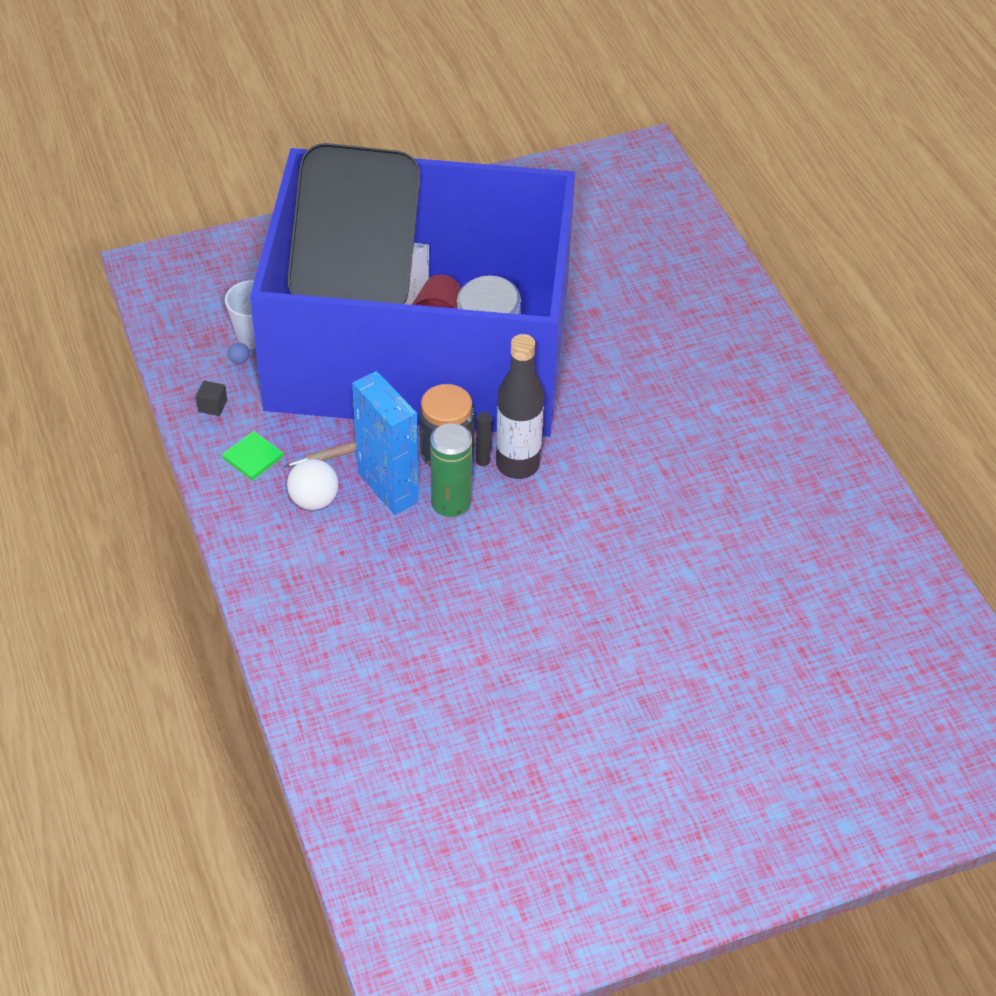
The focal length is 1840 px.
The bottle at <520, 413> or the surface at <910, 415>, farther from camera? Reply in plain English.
The surface at <910, 415> is further.
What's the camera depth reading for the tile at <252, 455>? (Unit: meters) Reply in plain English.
2.49 m from the camera.
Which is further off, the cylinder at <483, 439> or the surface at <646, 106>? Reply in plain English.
Farther: the surface at <646, 106>
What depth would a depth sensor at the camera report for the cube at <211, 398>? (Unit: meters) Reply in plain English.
Somewhere near 2.53 m.
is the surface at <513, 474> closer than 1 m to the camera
No.
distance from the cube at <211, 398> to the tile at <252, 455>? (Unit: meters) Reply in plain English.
They're about 0.11 m apart.
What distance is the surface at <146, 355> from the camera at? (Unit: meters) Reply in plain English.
It's roughly 2.62 m from the lens.
